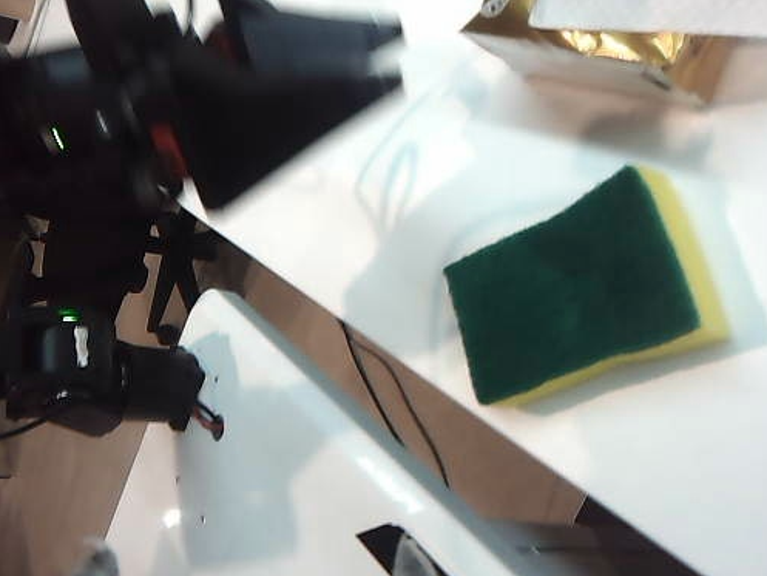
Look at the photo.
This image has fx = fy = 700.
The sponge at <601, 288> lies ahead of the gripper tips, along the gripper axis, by 177 mm.
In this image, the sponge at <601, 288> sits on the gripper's right.
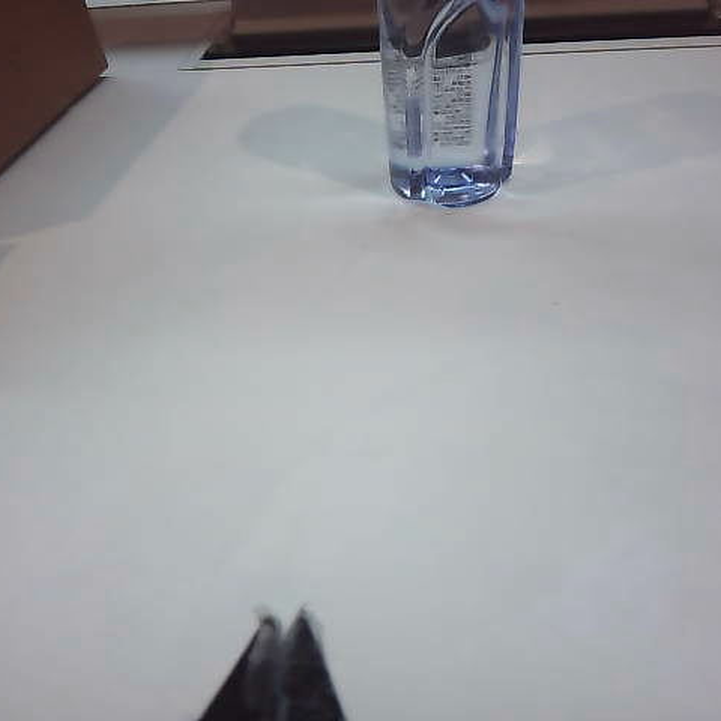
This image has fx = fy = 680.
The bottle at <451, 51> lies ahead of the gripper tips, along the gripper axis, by 248 mm.
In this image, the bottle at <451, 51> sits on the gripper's right.
